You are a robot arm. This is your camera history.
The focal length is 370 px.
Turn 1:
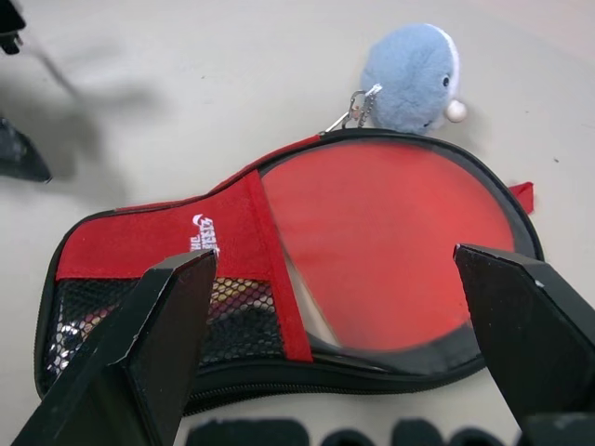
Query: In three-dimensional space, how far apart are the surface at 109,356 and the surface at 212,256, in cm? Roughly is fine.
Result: 5 cm.
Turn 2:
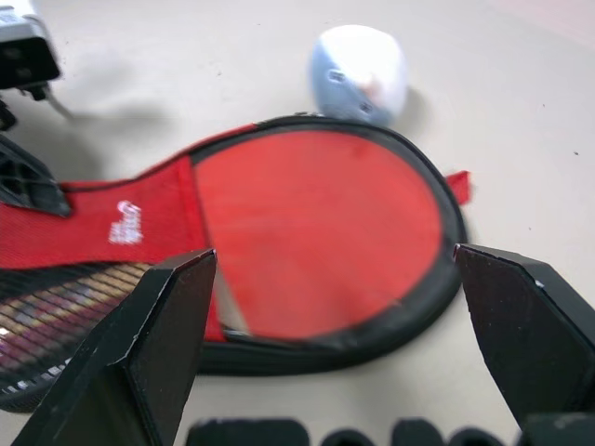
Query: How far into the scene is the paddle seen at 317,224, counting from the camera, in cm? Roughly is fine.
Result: 20 cm.
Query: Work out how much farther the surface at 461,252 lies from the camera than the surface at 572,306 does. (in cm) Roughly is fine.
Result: 3 cm.
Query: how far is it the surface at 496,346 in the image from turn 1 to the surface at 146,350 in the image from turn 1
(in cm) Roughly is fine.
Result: 7 cm.
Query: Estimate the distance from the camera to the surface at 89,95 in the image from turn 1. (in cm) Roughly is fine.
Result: 25 cm.
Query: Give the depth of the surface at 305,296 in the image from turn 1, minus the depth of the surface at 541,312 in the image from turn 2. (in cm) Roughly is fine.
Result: 10 cm.
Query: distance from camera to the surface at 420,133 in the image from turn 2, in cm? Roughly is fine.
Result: 25 cm.
